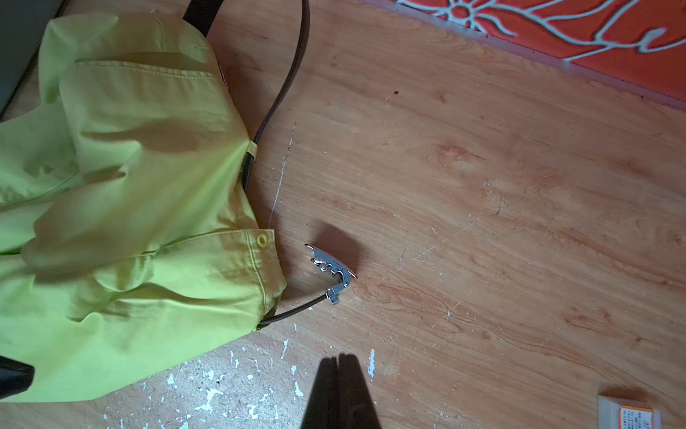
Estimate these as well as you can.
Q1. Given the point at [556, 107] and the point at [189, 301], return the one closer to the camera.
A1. It looks like the point at [189, 301] is nearer.

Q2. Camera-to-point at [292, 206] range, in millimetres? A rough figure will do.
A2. It's roughly 348 millimeters from the lens.

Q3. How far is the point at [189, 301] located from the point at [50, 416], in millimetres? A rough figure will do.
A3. It's about 246 millimeters.

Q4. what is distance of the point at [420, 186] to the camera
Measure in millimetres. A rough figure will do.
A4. Roughly 349 millimeters from the viewpoint.

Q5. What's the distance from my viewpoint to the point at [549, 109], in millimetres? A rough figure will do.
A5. 362 millimeters, roughly.

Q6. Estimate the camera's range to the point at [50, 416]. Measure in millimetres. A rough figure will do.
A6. 315 millimeters.

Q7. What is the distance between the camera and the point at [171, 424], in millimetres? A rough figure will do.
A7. It's roughly 311 millimeters from the lens.

